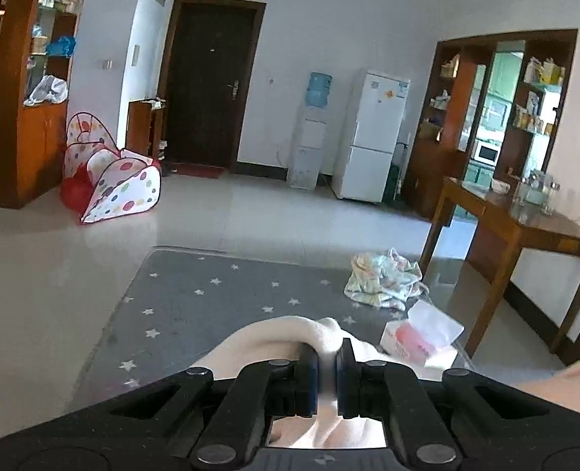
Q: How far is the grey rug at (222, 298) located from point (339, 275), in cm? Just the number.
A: 31.5
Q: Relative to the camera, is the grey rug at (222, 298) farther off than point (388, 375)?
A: Yes.
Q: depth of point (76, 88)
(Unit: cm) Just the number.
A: 296.1
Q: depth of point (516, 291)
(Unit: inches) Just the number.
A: 91.9
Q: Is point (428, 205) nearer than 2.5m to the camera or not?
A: No.
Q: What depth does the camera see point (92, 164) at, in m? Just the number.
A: 2.836
